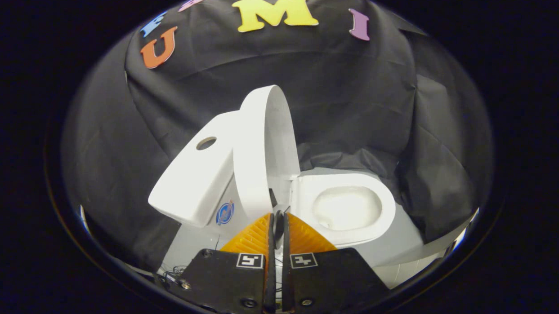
point (185, 128) or point (305, 187) farther away: Point (185, 128)
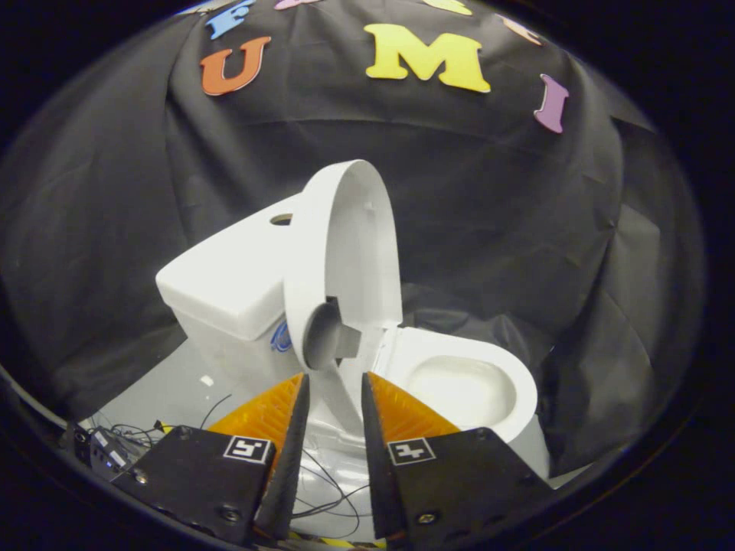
point (454, 148) or point (517, 422) farther away: Point (454, 148)
